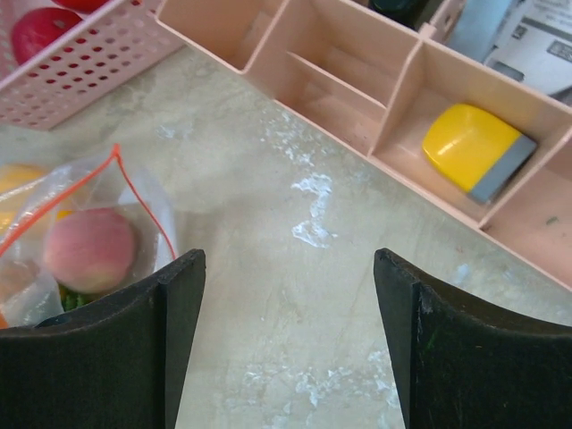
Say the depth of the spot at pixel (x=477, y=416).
about 7.1 centimeters

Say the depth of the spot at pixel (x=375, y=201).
about 26.7 centimeters

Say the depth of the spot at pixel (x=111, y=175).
about 34.6 centimeters

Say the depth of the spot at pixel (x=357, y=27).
about 20.4 centimeters

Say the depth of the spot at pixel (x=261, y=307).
about 29.8 centimeters

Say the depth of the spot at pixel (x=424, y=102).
about 22.9 centimeters

